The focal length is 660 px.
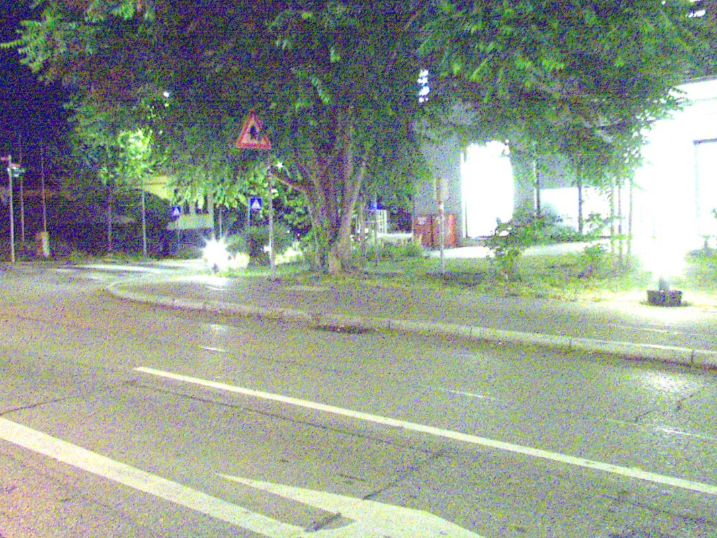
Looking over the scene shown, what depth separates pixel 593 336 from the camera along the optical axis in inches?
290

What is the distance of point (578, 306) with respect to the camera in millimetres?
9077

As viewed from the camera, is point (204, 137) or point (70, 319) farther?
point (204, 137)

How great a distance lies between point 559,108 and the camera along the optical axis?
40.6 feet

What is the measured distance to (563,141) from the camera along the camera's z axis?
35.9ft

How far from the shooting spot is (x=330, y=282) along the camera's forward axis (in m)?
12.1

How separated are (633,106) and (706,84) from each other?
698cm

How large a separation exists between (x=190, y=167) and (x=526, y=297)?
32.0 ft

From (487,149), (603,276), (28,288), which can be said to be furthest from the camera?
(28,288)

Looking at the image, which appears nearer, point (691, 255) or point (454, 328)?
point (454, 328)

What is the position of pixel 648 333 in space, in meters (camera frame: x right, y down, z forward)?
(3.05, 0.65, 7.50)

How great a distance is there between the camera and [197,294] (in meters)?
11.1

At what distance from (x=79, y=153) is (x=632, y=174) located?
25.2 meters

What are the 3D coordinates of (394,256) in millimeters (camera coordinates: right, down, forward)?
(1039, -373, 20073)

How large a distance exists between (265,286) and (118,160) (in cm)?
2213

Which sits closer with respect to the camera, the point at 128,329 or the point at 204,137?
the point at 128,329

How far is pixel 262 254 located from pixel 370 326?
12739 mm

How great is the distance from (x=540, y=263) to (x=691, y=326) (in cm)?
794

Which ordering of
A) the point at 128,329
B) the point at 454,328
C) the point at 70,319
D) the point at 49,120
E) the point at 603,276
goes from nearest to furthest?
the point at 454,328 → the point at 128,329 → the point at 70,319 → the point at 603,276 → the point at 49,120

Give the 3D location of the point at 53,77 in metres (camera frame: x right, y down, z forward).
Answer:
(-5.10, -3.11, 10.36)

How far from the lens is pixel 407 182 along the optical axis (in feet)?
48.1

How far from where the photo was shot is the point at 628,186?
10.6 metres

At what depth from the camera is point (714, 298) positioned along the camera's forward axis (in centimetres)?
966
